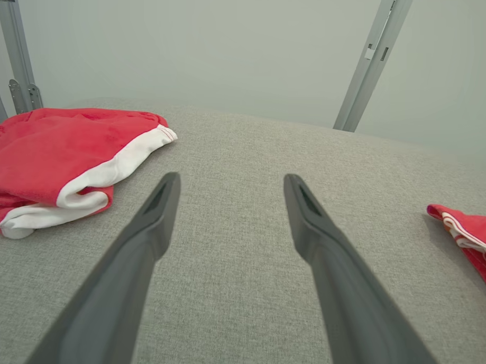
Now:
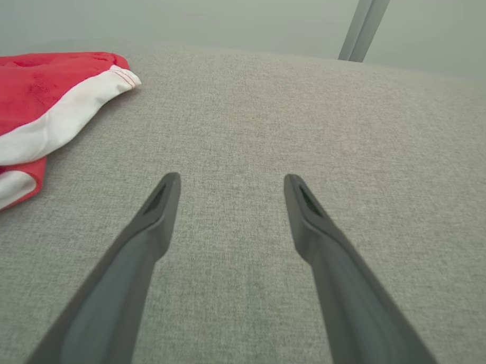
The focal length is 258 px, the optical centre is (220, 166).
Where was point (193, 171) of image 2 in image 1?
[214, 203]
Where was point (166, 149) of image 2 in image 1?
[195, 187]
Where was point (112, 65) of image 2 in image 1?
[158, 124]
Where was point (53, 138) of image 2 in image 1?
[120, 172]
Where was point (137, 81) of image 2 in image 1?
[175, 137]
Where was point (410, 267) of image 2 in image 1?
hidden
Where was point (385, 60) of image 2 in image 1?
[375, 129]
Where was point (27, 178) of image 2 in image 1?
[105, 197]
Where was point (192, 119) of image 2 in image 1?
[213, 167]
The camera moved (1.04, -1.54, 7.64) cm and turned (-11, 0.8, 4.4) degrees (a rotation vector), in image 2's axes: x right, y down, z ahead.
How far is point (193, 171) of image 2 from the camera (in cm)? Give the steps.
Match in image 1: (214, 203)
Lens distortion: small
Without the rotation = (214, 203) rotated by (11, -0.8, -4.4) degrees = (211, 154)
Shift in x = 211 - 193 = 18 px
Pixels from centre = 211 - 220 = -9 px
Depth = (focal length * move right - pixels from centre * move ahead) / shift = (258 * 1.04 - (-9) * 7.64) / 18 = (268.32 - (-68.76)) / 18 = 337.08 / 18 = 18.7 cm
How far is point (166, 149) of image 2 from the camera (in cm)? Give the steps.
Match in image 1: (195, 187)
Lens distortion: small
Without the rotation = (195, 187) rotated by (11, -0.8, -4.4) degrees = (191, 139)
Shift in x = 191 - 166 = 25 px
Pixels from centre = 191 - 220 = -29 px
Depth = (focal length * move right - pixels from centre * move ahead) / shift = (258 * 1.04 - (-29) * 7.64) / 25 = (268.32 - (-221.56)) / 25 = 489.88 / 25 = 19.6 cm
